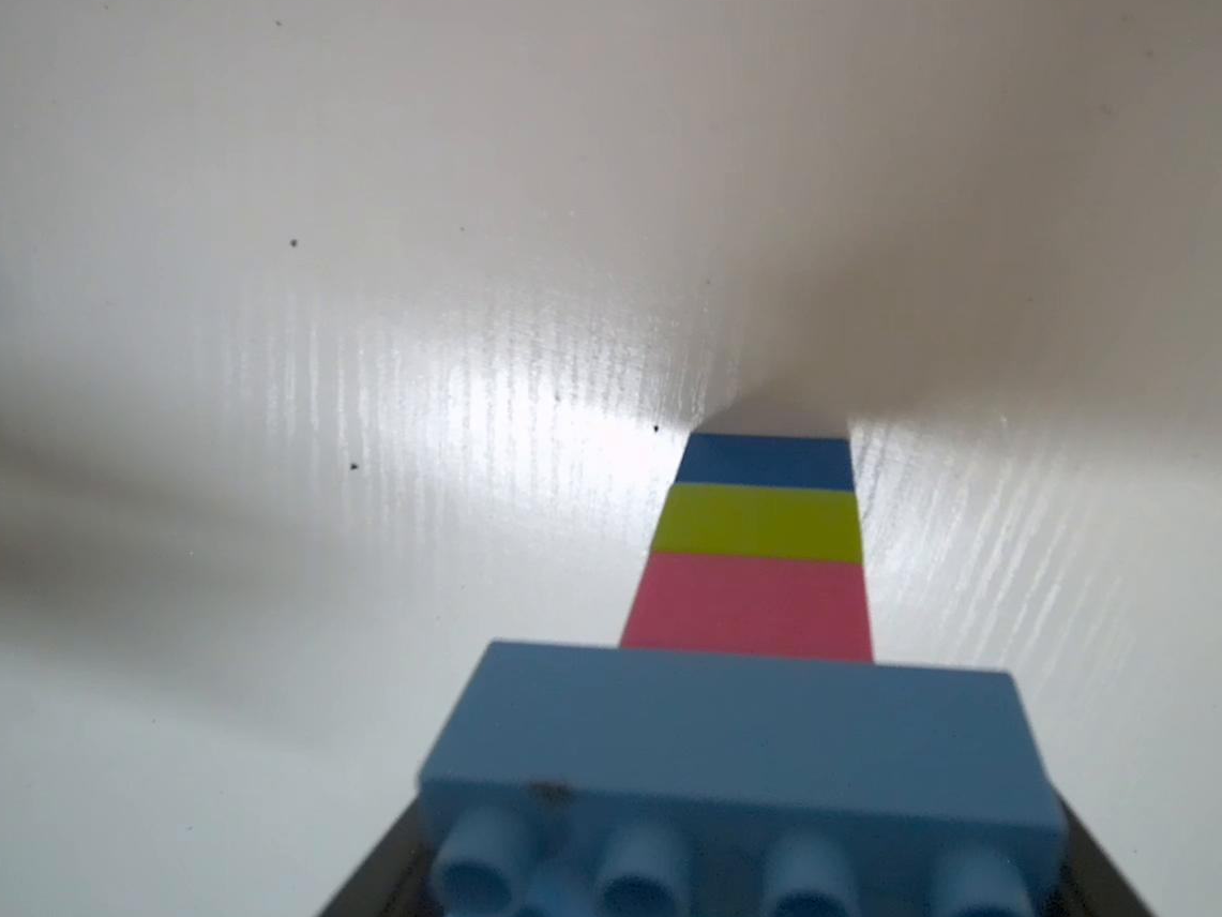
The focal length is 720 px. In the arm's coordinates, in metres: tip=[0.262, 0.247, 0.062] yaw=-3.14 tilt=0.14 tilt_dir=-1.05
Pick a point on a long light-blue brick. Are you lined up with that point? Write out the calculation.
Long light-blue brick: at (738, 751)
Where the gripper would land: (723, 805)
Offset right in the image ≈ 0.002 m
Offset up in the image ≈ 0.030 m
Image right, in the arm's axes = (cos(yaw), sin(yaw)) = (cos(-3.14), sin(-3.14)) = (-1.000, -0.002)
Image up, in the arm's axes = (-sin(yaw), cos(yaw)) = (0.002, -1.000)
Move = offset right * image right + offset up * image up = 0.002 * (-1.000, -0.002) + 0.030 * (0.002, -1.000) = (-0.002, -0.030) m
New position = tip + move = (0.262, 0.247) + (-0.002, -0.030) = (0.260, 0.217) m
Distance to move = sqrt((-0.002)^2 + (-0.030)^2) = 0.030 m
Lined up (within 0.02 m)? 0.030 >= 0.02, so no
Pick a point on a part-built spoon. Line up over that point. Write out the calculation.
Part-built spoon: at (755, 542)
Where the gripper would land: (723, 805)
Offset right in the image ≈ 0.003 m
Offset up in the image ≈ 0.025 m
Image right, in the arm's axes = (cos(yaw), sin(yaw)) = (cos(-3.14), sin(-3.14)) = (-1.000, -0.002)
Image up, in the arm's axes = (-sin(yaw), cos(yaw)) = (0.002, -1.000)
Move = offset right * image right + offset up * image up = 0.003 * (-1.000, -0.002) + 0.025 * (0.002, -1.000) = (-0.003, -0.025) m
New position = tip + move = (0.262, 0.247) + (-0.003, -0.025) = (0.259, 0.222) m
Distance to move = sqrt((-0.003)^2 + (-0.025)^2) = 0.025 m
Already lined up (within 0.02 m)? 0.025 >= 0.02, so no
